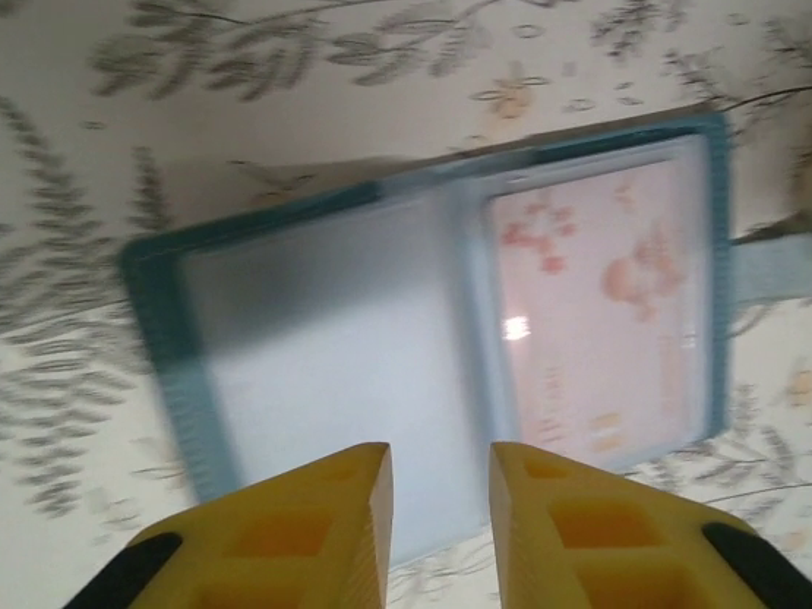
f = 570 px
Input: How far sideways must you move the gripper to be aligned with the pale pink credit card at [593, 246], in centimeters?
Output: 4.1 centimetres to the right
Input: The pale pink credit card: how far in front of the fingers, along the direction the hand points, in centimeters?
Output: 6.7 centimetres
